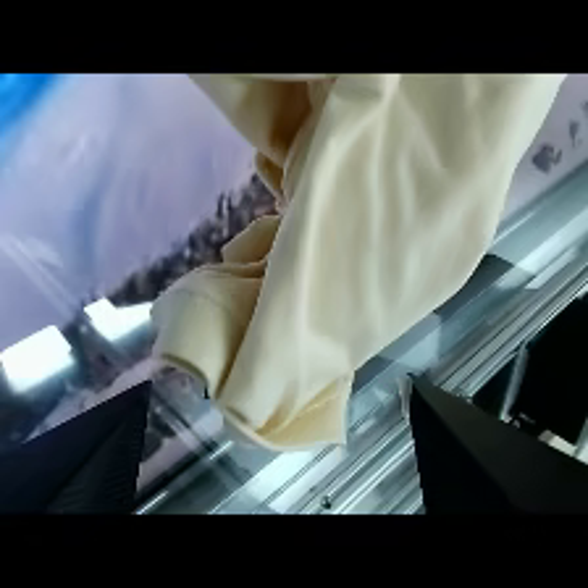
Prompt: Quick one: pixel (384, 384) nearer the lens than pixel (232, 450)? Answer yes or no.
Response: No

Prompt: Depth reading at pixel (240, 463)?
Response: 39.5 cm

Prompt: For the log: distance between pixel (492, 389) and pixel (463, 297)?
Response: 16.1 cm

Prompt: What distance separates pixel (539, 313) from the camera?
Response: 61.3 cm

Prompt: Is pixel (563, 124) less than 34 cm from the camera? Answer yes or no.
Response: No

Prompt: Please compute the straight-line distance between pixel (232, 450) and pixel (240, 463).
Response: 1.7 cm

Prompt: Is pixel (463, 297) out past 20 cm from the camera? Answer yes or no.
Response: Yes

